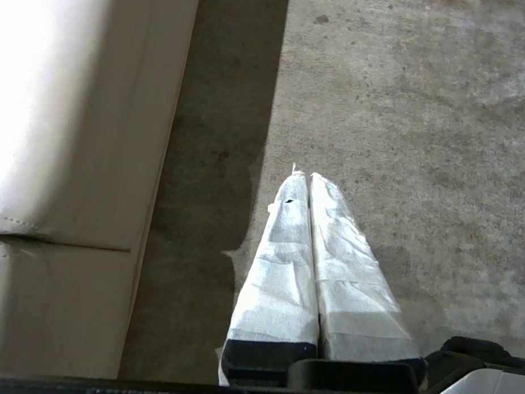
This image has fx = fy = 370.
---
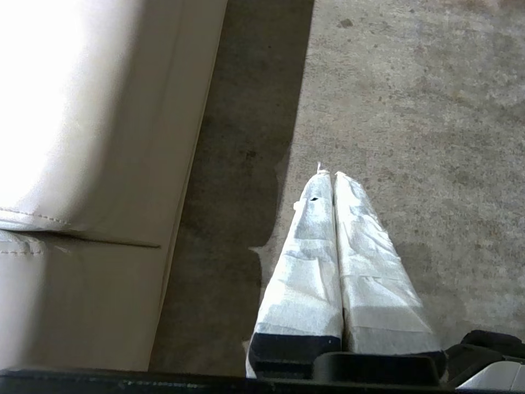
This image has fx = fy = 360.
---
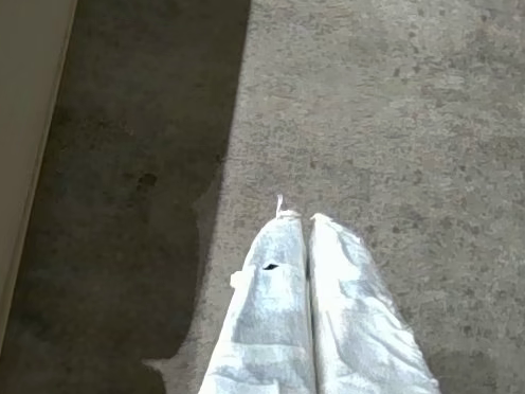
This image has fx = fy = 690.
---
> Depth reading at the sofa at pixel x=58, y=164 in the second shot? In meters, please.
About 0.234m.
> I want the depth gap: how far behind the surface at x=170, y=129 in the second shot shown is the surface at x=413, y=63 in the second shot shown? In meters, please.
About 0.313m.
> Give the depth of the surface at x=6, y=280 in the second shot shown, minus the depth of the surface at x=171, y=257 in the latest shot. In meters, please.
-0.420m.
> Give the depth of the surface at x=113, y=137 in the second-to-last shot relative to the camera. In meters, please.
About 0.255m.
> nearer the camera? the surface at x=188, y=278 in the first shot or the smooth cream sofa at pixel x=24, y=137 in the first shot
The smooth cream sofa at pixel x=24, y=137 in the first shot.
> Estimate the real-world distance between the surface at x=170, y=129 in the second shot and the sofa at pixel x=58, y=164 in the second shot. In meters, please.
About 0.146m.
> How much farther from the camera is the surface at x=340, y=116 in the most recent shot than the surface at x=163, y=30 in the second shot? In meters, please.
0.392m.
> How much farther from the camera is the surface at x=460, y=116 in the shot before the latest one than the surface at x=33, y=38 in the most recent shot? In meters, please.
0.248m.
